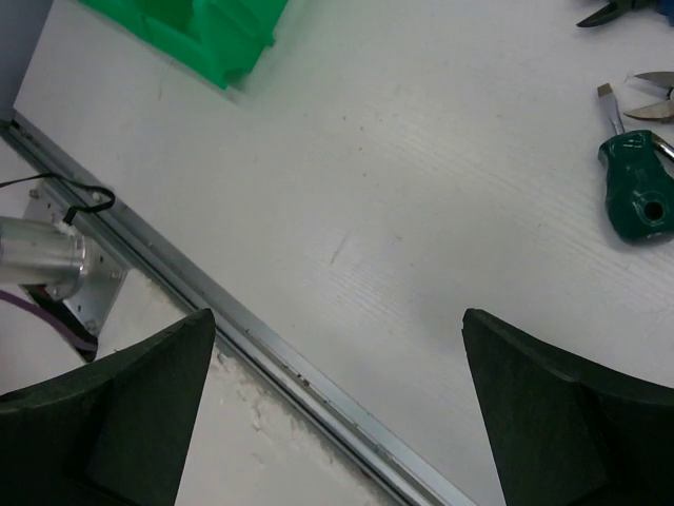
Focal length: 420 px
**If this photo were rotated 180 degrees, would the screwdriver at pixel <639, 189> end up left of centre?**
Yes

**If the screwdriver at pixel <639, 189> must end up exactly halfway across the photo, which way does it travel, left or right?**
Left

